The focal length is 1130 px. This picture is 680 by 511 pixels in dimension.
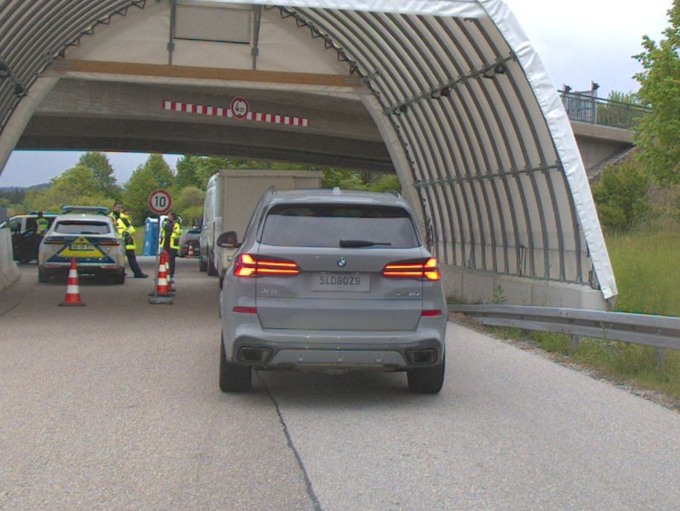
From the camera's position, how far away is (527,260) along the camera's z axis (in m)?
20.7

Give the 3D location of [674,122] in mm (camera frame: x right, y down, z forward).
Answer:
(7765, -2951, 25848)

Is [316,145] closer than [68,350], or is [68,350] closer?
[68,350]

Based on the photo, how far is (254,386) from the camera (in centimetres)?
965

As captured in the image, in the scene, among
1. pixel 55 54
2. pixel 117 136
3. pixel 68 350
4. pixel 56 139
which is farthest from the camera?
pixel 56 139

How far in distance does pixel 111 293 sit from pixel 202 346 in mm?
9612

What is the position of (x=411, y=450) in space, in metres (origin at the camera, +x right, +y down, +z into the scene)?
(0.48, 1.23, 7.54)

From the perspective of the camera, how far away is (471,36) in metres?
18.7

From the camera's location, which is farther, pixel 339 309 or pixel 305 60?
pixel 305 60

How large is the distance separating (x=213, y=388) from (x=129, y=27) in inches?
661

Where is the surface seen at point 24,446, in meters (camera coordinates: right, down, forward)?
(-2.09, 1.20, 7.63)

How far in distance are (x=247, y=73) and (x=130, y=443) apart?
61.9ft

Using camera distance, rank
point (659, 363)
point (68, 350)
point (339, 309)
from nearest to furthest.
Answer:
1. point (339, 309)
2. point (659, 363)
3. point (68, 350)

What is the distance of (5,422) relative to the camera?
27.7 ft

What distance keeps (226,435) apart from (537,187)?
39.8ft

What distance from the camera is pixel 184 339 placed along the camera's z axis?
46.6 feet

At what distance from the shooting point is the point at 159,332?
1500 centimetres

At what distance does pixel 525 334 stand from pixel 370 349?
22.8 ft

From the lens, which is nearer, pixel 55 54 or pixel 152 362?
pixel 152 362

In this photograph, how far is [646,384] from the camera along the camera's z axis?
36.1ft

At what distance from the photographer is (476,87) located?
65.7ft

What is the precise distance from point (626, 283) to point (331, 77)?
1076cm

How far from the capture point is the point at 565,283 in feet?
58.7
